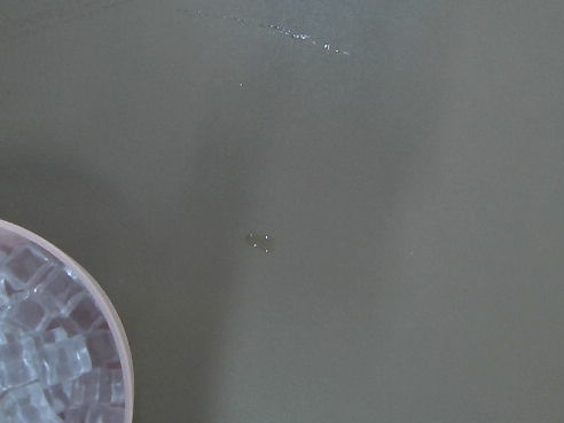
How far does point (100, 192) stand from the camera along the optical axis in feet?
1.237

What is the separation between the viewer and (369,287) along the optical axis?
37.9cm

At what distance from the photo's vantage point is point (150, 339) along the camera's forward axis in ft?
1.218

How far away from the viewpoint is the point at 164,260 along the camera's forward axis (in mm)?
375

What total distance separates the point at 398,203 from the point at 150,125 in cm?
18.8

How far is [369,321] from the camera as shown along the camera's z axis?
1.237 ft

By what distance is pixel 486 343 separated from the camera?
37.9 centimetres

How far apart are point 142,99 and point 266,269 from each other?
15.2 cm

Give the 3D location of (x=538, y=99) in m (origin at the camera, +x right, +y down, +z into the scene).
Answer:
(0.194, -0.085, 0.393)

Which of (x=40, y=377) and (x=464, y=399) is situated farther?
(x=464, y=399)

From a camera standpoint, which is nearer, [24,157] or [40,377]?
[40,377]

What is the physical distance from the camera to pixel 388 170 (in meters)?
0.385

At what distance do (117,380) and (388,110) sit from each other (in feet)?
0.841

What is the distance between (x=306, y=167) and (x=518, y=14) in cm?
20.4

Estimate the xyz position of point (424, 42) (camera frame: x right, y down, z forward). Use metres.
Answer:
(0.108, -0.127, 0.393)

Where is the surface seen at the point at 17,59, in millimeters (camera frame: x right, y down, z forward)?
(-190, -110, 381)

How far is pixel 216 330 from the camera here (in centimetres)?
37.3

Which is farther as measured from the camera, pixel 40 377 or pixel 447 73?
pixel 447 73

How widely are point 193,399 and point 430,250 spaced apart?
19.6cm

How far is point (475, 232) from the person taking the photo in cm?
38.4

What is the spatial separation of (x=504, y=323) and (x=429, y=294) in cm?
5.9
